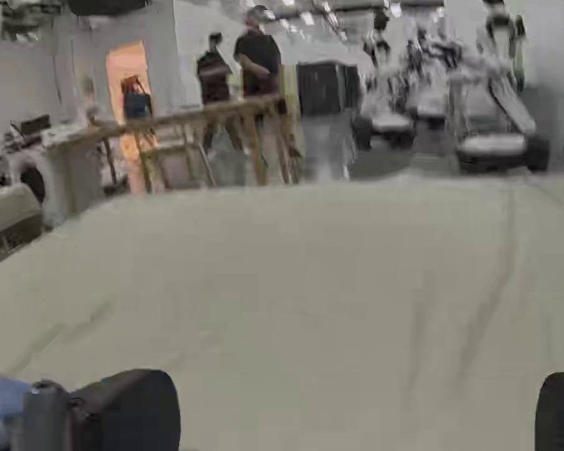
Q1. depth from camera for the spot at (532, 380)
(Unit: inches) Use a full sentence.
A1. From the lens, the spot at (532, 380) is about 11.4 in away.

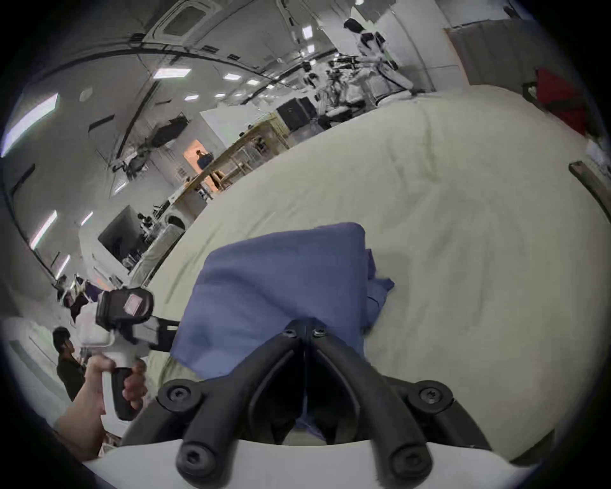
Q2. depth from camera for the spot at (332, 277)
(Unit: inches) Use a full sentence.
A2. From the lens, the spot at (332, 277) is about 4.3 in away.

